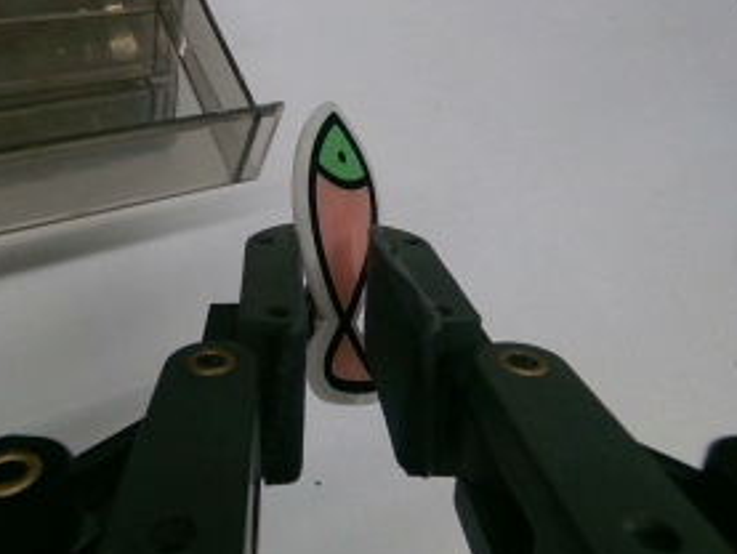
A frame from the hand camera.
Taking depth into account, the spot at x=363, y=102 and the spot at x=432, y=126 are 0.036 m apart.
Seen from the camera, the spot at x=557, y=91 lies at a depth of 0.335 m.
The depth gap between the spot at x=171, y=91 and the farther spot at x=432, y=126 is 0.070 m.
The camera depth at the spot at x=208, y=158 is 0.134 m.
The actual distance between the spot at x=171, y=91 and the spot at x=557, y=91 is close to 0.219 m.
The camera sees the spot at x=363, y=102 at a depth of 0.273 m.
